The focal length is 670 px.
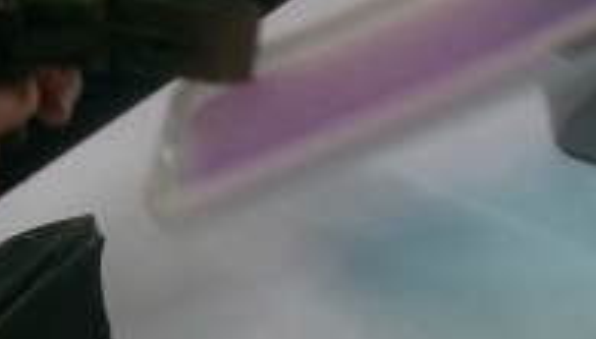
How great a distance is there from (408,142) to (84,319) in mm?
262

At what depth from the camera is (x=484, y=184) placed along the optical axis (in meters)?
0.286

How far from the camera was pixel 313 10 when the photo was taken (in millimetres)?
500

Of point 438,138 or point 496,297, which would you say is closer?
point 496,297

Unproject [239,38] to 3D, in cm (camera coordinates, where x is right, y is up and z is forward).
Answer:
(-1.6, 3.8, 19.5)

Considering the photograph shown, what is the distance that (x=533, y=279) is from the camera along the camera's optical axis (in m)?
0.238

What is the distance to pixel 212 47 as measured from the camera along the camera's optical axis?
195 mm

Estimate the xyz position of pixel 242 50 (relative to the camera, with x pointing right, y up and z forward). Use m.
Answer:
(-0.016, 0.034, 0.197)

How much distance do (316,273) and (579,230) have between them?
10.7cm

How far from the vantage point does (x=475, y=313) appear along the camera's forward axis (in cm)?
23.6

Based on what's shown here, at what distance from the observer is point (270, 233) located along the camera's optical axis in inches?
12.48

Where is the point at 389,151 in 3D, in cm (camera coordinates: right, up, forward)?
(4.6, 0.9, 33.2)

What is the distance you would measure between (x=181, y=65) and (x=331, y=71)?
4.4 centimetres

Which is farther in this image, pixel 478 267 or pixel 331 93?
pixel 478 267

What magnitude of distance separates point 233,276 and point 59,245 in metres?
0.223

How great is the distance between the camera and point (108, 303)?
0.324 meters

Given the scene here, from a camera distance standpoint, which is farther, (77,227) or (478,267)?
(478,267)

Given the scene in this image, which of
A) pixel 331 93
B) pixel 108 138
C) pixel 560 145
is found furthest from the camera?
pixel 108 138

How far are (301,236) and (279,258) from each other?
0.047 feet

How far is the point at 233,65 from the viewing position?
0.198 meters

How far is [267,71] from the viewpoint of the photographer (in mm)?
201

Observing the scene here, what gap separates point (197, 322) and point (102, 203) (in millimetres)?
141

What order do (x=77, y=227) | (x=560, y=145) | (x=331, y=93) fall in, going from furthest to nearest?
(x=560, y=145) → (x=331, y=93) → (x=77, y=227)
